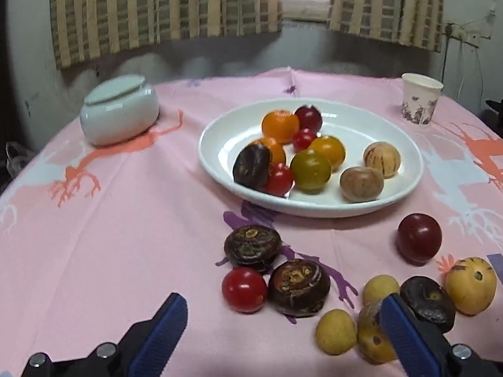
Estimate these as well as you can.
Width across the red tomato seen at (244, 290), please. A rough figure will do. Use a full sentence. The physical width of the red tomato seen at (244, 290) comes out to 29 millimetres.
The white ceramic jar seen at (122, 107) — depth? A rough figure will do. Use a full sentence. As far as I can tell, the white ceramic jar seen at (122, 107) is 320 millimetres from the camera.
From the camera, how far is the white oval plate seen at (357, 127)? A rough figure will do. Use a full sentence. The estimated depth of the white oval plate seen at (357, 127) from the camera is 358 millimetres.
